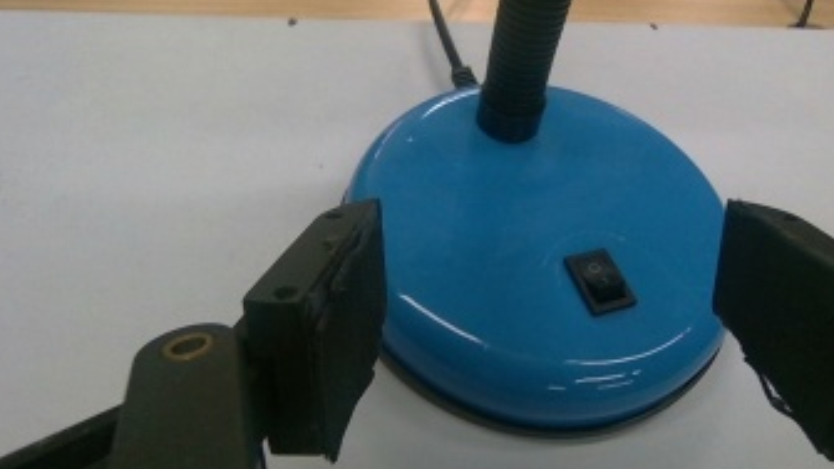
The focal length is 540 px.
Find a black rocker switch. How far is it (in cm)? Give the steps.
Pixel: (599, 281)
Endpoints: (584, 254), (615, 308)
Apparent size = sqrt((615 - 584)^2 + (308 - 254)^2) = 62 px
Real size: about 1.9 cm
Depth = focal length * real size / apparent size = 540 * 1.9 / 62 = 16.5 cm
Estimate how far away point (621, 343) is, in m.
0.16
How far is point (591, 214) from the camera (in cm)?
18.3
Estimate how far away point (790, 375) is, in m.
0.08
